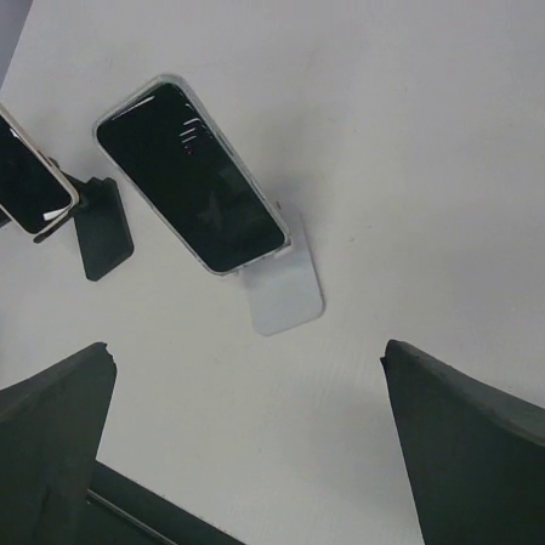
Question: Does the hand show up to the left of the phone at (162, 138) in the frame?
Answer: No.

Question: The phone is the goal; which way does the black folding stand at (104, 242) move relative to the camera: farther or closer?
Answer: closer

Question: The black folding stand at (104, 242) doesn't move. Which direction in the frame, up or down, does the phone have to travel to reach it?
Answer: down

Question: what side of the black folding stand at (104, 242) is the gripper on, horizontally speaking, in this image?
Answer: right

